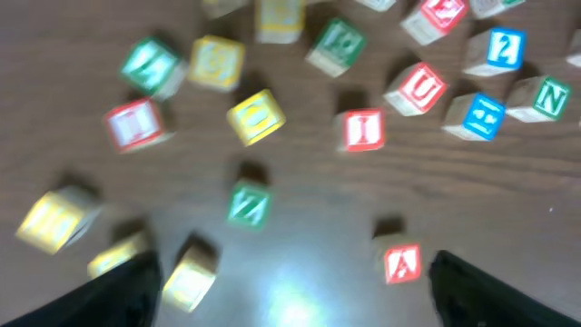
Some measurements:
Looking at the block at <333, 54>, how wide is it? around 3.2 cm
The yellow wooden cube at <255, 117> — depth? around 22.2 cm
